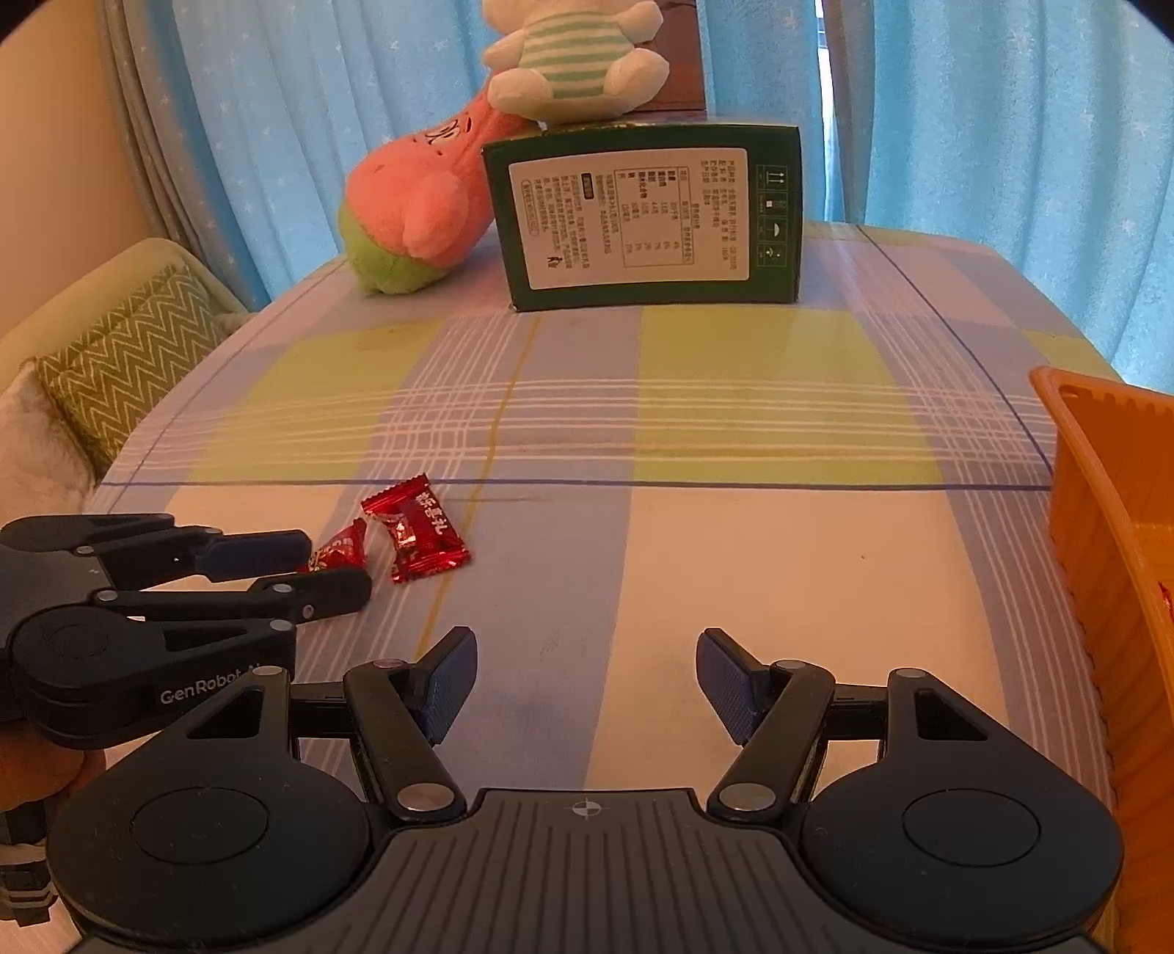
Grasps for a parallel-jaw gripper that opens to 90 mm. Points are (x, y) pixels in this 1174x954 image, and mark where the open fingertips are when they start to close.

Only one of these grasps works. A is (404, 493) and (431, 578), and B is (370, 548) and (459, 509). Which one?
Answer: B

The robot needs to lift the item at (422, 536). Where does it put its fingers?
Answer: [[364, 556], [466, 503]]

